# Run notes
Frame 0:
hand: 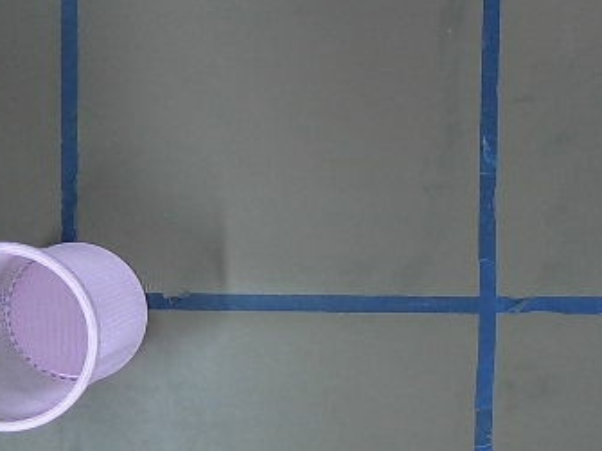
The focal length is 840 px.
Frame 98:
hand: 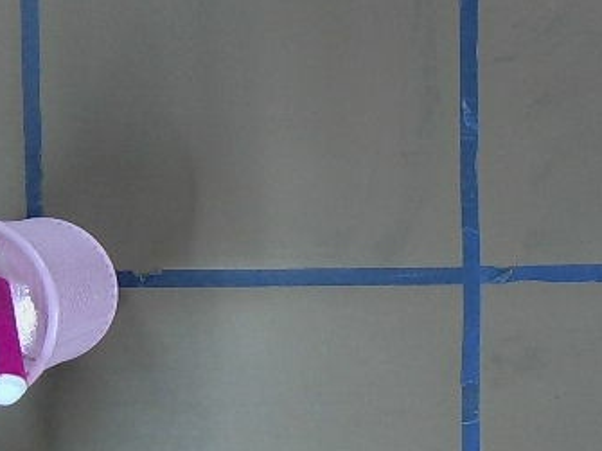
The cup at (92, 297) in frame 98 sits 44 centimetres from the camera.
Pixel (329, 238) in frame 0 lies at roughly 49 centimetres from the camera.
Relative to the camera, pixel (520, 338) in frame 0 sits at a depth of 48 centimetres.
